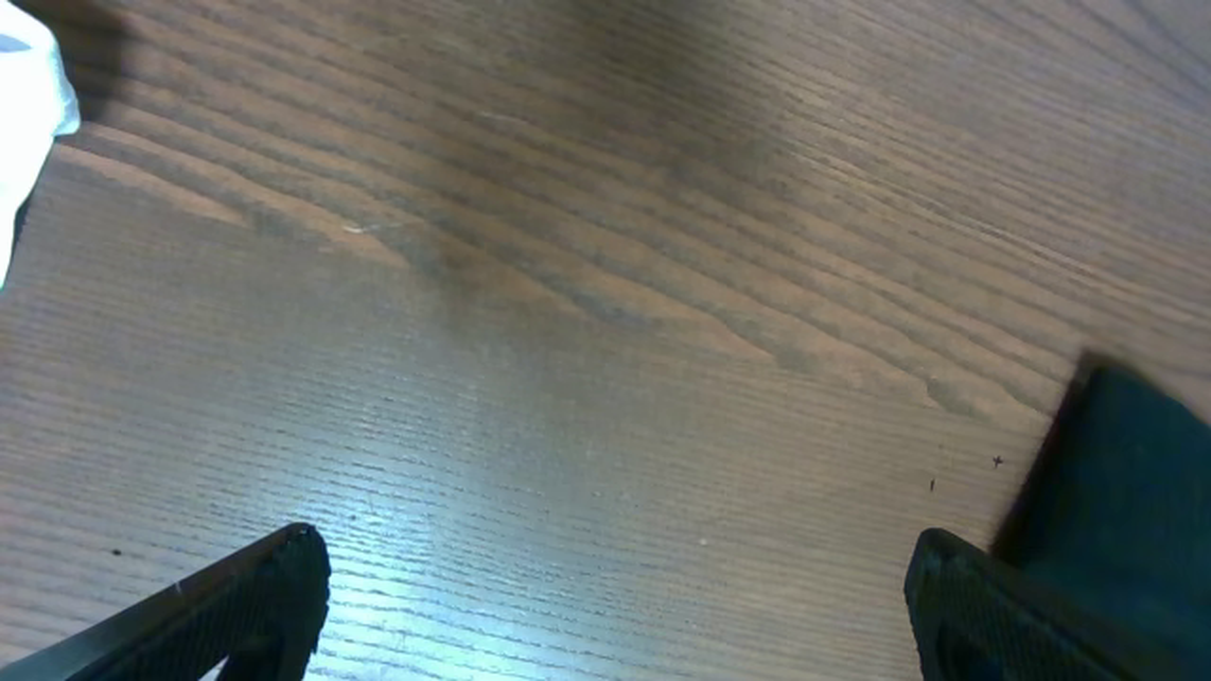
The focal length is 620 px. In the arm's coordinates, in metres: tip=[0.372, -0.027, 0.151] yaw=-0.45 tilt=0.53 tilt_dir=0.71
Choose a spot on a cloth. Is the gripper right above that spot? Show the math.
Cloth: at (40, 110)
Going straight down, the gripper lands at: (517, 430)
Offset right in the picture ≈ -0.152 m
Offset up in the picture ≈ 0.105 m
Picture right, in the arm's axes = (cos(yaw), sin(yaw)) = (cos(-0.45), sin(-0.45)) = (0.900, -0.435)
Picture up, in the arm's axes = (-sin(yaw), cos(yaw)) = (0.435, 0.900)
Move = offset right × picture right + offset up × picture up = -0.152 × (0.900, -0.435) + 0.105 × (0.435, 0.900) = (-0.091, 0.161) m
New position = tip + move = (0.372, -0.027) + (-0.091, 0.161) = (0.281, 0.134) m
Length of the move = √((-0.091)² + 0.161²) = 0.185 m
Lined up (within 0.02 m)? 0.185 ≥ 0.02, so no
